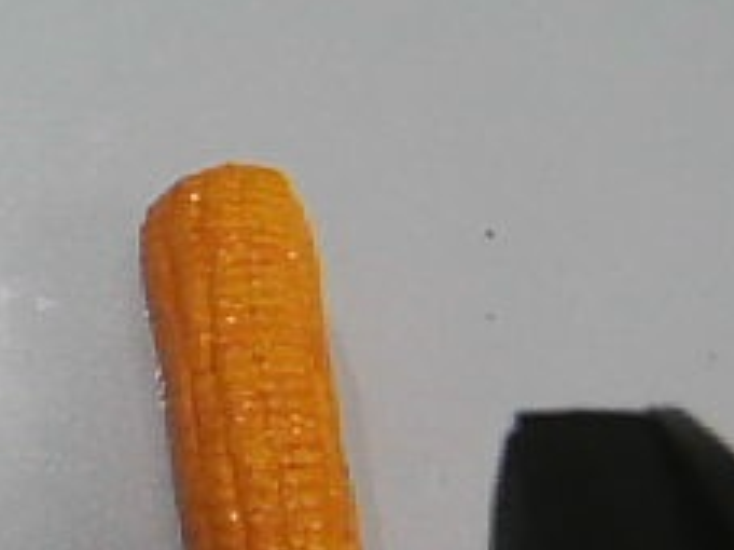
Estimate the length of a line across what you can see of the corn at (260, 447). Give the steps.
Physical size ≈ 3.8 cm
Edge pixels: (175, 460), (341, 435)
Size in pixels = √((341 - 175)² + (460 - 435)²) = 168 px
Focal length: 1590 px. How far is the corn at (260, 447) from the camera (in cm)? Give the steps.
Distance from the camera = focal length × physical size / size in pixels = 1590 × 3.8 / 168 = 36.0 cm
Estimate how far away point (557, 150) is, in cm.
44.8
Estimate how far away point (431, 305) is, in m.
0.42
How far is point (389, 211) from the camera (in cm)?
43.8
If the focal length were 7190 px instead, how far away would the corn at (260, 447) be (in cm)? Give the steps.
Distance from the camera = focal length × physical size / size in pixels = 7190 × 3.8 / 168 = 162.6 cm
